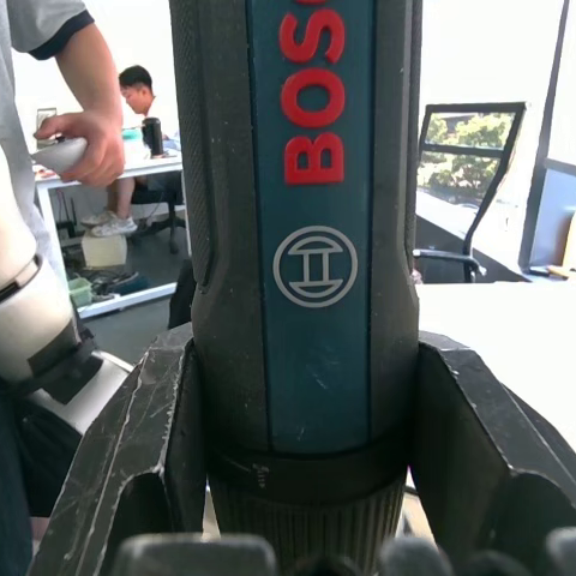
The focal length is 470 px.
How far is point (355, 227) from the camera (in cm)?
6.5
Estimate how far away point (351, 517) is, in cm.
8.0
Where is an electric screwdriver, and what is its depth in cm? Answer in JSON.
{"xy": [298, 102], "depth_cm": 6.1}
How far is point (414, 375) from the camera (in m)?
0.079
